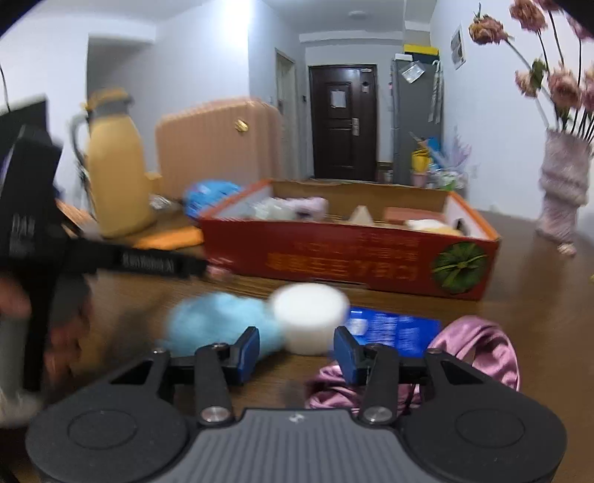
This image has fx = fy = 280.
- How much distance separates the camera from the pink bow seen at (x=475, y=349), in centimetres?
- Approx. 11.3 centimetres
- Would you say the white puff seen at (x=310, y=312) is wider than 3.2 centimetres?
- Yes
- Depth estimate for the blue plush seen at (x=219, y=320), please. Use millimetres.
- Approx. 189 millimetres
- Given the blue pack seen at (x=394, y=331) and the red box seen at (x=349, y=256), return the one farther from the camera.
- The red box
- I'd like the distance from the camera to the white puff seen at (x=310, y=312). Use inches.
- Approx. 8.0 inches
